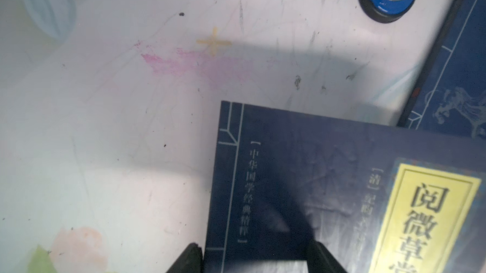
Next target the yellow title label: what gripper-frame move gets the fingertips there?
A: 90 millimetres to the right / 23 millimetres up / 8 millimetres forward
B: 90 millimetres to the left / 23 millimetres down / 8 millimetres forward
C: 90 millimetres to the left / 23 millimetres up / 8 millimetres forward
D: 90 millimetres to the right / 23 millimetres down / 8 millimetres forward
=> A: 90 millimetres to the right / 23 millimetres up / 8 millimetres forward
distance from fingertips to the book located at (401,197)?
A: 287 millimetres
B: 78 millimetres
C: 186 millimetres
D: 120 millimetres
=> B: 78 millimetres
